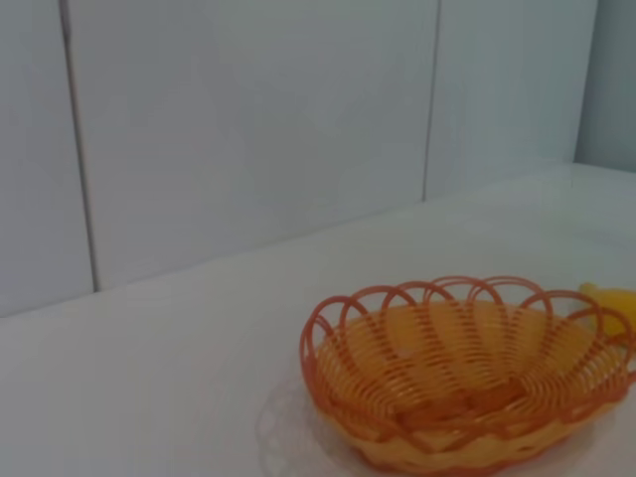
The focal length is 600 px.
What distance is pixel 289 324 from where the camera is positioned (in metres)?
0.413

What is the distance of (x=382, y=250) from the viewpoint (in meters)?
0.550

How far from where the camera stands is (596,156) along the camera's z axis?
920mm

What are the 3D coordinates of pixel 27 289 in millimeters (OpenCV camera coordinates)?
(-196, 33, 422)

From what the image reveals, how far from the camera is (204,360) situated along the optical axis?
369 mm

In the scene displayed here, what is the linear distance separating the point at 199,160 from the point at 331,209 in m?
0.166

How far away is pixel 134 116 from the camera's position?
43.4 centimetres

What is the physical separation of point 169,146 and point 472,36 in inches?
15.25

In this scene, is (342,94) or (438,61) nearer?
(342,94)

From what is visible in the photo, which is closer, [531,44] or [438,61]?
[438,61]

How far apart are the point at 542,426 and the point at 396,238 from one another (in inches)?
13.65

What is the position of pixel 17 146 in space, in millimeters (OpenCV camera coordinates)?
(-186, -60, 388)

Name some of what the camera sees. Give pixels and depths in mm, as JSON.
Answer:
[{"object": "white panelled wall", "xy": [249, 119], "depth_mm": 502}]

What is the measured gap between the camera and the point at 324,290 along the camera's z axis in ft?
1.529

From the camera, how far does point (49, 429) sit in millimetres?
305

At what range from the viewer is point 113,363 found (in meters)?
0.365

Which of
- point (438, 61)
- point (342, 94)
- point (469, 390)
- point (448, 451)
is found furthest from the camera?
point (438, 61)

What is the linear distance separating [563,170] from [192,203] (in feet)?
1.947
